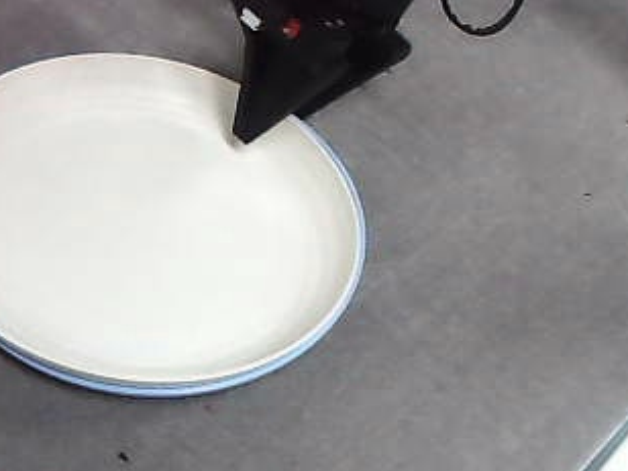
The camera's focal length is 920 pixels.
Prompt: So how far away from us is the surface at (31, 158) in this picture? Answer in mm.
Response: 513

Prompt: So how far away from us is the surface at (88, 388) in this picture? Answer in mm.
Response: 440

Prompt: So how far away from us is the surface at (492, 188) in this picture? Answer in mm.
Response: 556

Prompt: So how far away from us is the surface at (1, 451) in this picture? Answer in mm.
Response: 416

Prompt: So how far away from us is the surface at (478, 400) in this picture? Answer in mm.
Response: 465

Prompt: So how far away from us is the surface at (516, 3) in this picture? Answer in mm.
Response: 668

